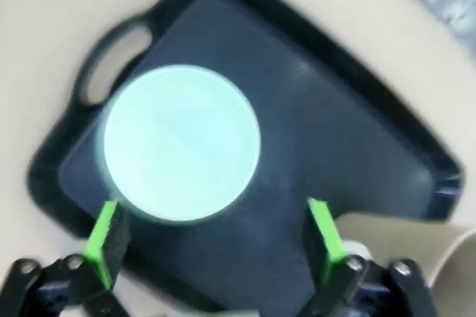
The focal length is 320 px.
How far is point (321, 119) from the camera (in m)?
0.30
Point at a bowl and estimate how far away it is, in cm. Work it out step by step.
Position in the image: (181, 143)
Opposite edges: (116, 186), (247, 99)
Size in pixels = sqrt((247 - 116)**2 + (186 - 99)**2) = 157 px
Real size ~ 11.6 cm
Distance = focal length * real size / size in pixels = 320 * 11.6 / 157 = 23.6 cm
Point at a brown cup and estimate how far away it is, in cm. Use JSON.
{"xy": [422, 240], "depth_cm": 16.1}
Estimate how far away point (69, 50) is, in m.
0.29
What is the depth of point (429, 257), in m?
0.14
